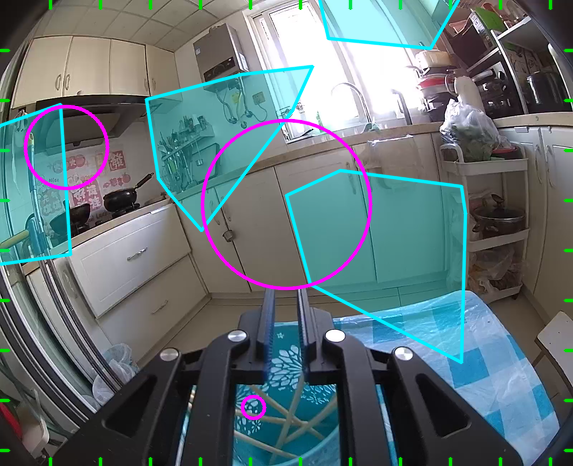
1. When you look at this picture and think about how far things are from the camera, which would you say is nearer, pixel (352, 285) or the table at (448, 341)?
the table at (448, 341)
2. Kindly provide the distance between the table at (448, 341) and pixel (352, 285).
about 87.3 centimetres
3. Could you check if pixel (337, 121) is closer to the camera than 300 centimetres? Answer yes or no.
yes
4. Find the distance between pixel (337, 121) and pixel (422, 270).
about 109.6 centimetres
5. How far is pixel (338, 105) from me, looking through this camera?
about 129.5 centimetres
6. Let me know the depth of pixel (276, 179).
about 101.3 centimetres
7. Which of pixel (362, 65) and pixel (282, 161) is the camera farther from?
pixel (362, 65)
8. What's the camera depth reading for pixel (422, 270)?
about 93.7 centimetres
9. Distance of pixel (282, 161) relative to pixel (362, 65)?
about 104.8 centimetres
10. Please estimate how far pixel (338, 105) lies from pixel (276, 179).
about 81.3 centimetres
